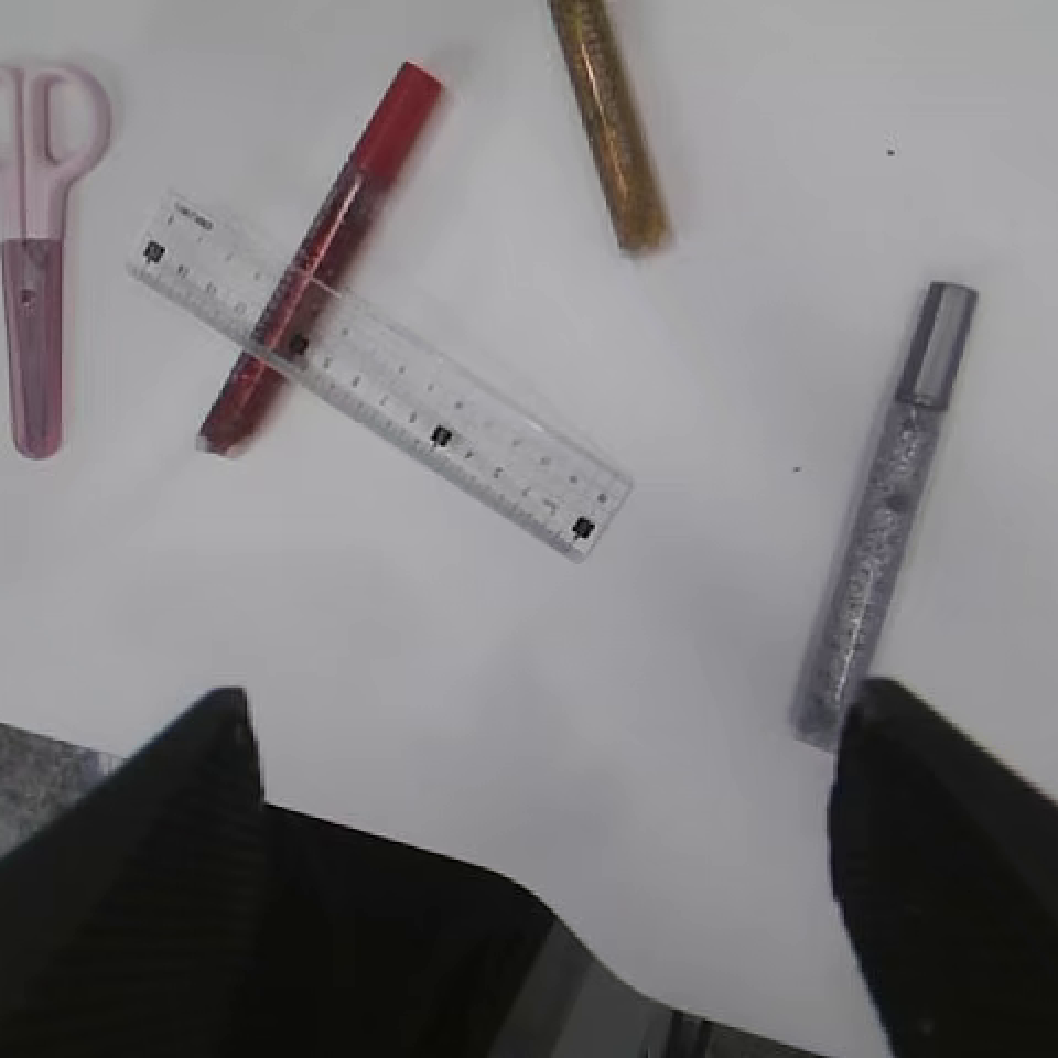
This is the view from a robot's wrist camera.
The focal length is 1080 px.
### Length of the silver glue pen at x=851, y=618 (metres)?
~0.128 metres.

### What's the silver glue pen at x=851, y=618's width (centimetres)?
~1.5 centimetres.

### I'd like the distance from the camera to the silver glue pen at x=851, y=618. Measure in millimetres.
~291 millimetres.

